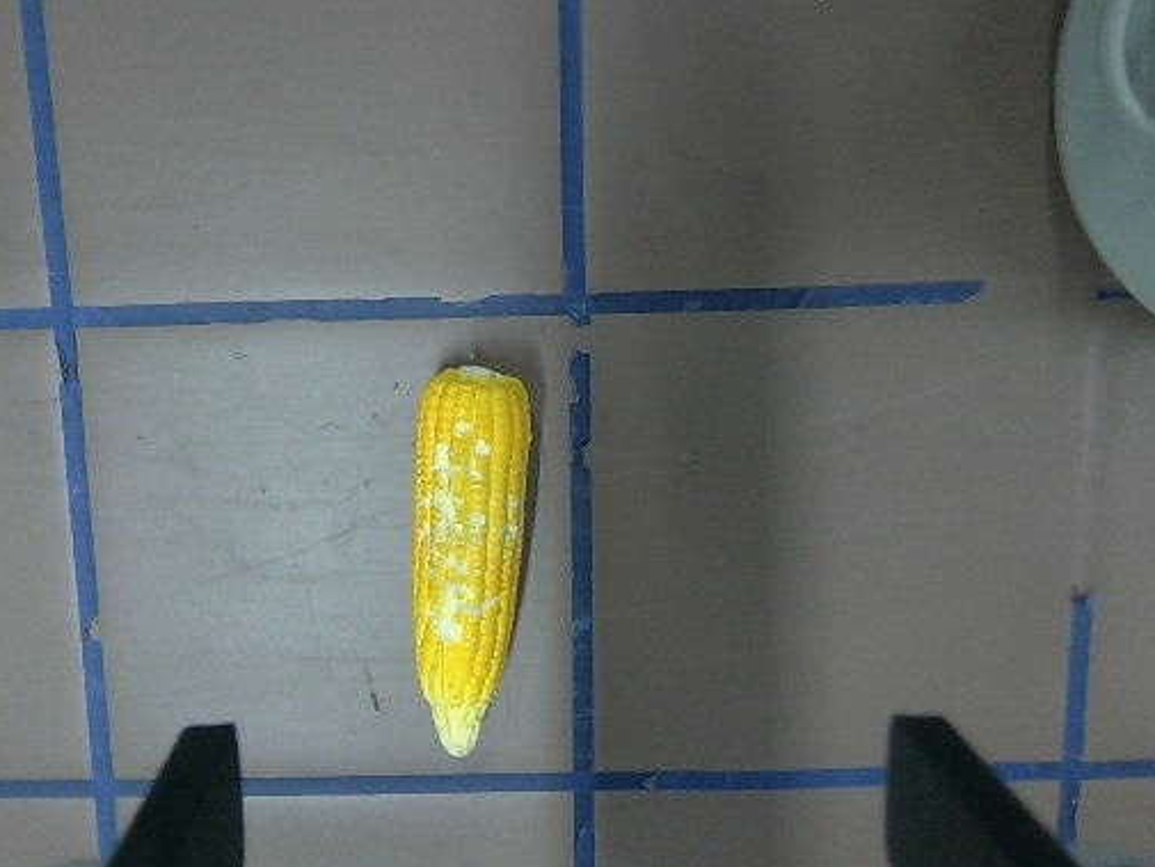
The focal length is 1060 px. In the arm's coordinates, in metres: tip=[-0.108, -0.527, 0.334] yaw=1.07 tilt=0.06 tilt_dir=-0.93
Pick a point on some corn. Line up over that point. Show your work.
Corn: pixel (474, 435)
Going straight down, the gripper lands at: (517, 388)
Offset right in the picture ≈ -0.018 m
Offset up in the picture ≈ -0.017 m
Picture right, in the arm's axes = (cos(yaw), sin(yaw)) = (cos(1.07), sin(1.07)) = (0.480, 0.877)
Picture up, in the arm's axes = (-sin(yaw), cos(yaw)) = (-0.877, 0.480)
Move = offset right * picture right + offset up * picture up = -0.018 * (0.480, 0.877) + (-0.017) * (-0.877, 0.480) = (0.006, -0.024) m
Goal = tip + move = (-0.108, -0.527) + (0.006, -0.024) = (-0.102, -0.551) m
Length of the move = sqrt(0.006^2 + (-0.024)^2) = 0.025 m
Lined up to begin with (within 0.02 m)? 0.025 >= 0.02, so no
